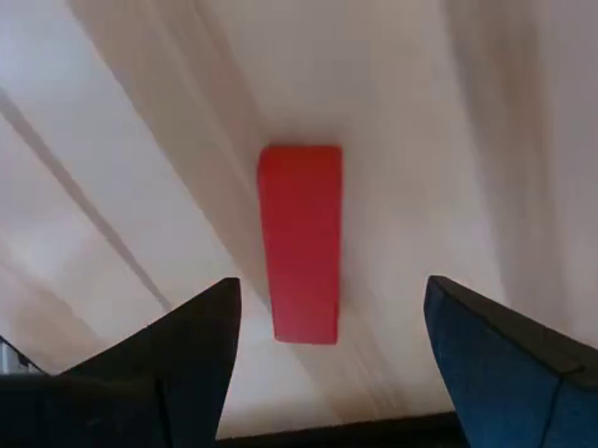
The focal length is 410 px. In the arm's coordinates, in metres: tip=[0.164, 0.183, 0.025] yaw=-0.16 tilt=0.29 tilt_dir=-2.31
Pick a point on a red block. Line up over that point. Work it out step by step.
Red block: pixel (298, 168)
Going straight down, the gripper lands at: (341, 244)
Error right in the picture ≈ -0.014 m
Error up in the picture ≈ 0.025 m
Picture right, in the arm's axes = (cos(yaw), sin(yaw)) = (cos(-0.16), sin(-0.16)) = (0.987, -0.159)
Picture up, in the arm's axes = (-sin(yaw), cos(yaw)) = (0.159, 0.987)
Move = error right * picture right + error up * picture up = -0.014 * (0.987, -0.159) + 0.025 * (0.159, 0.987) = (-0.010, 0.027) m
Goal = tip + move = (0.164, 0.183) + (-0.010, 0.027) = (0.154, 0.210) m
Length of the move = sqrt((-0.010)^2 + 0.027^2) = 0.029 m
Already lined up (within 0.02 m)? 0.029 >= 0.02, so no
